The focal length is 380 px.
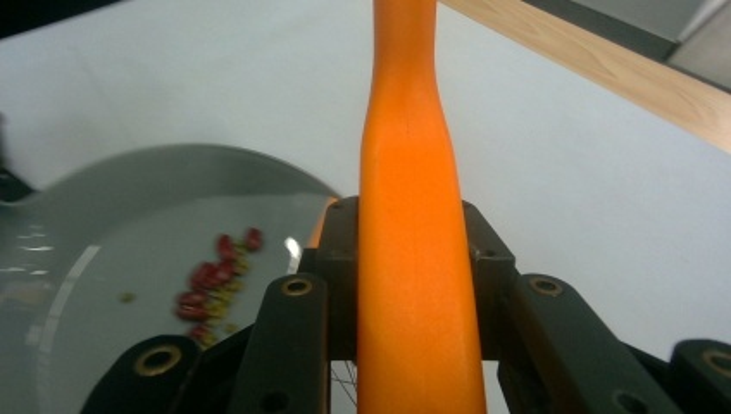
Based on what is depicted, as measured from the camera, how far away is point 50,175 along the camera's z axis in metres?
0.242

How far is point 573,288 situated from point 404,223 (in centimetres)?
3.5

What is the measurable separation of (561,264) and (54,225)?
291 millimetres

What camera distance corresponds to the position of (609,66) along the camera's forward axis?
333 millimetres

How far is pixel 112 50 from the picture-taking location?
316 millimetres

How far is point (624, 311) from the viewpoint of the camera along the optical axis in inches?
7.38

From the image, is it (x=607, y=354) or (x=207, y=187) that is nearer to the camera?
(x=607, y=354)

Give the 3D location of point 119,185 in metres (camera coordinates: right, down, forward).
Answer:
(-0.137, -0.012, 0.209)

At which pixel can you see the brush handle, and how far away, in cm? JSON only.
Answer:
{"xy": [412, 259], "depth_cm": 7.5}

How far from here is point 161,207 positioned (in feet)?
0.742

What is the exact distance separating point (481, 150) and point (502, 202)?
0.042 meters

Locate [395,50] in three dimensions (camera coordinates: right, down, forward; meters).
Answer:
(0.008, -0.042, 0.100)

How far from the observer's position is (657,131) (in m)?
0.258

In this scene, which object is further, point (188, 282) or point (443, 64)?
point (443, 64)

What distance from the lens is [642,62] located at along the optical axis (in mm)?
337

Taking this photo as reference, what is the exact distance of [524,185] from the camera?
23.3cm

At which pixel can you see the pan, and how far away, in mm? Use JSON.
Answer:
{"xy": [104, 240], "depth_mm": 213}

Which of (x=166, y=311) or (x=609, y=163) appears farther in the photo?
(x=609, y=163)
